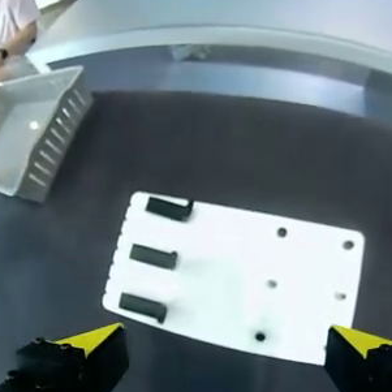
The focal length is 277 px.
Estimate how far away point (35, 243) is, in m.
0.348
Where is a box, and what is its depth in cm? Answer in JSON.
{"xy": [25, 133], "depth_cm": 41.8}
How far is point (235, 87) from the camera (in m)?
1.092
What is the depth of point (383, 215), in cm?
31.3
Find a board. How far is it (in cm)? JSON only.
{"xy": [241, 275], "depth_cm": 30.7}
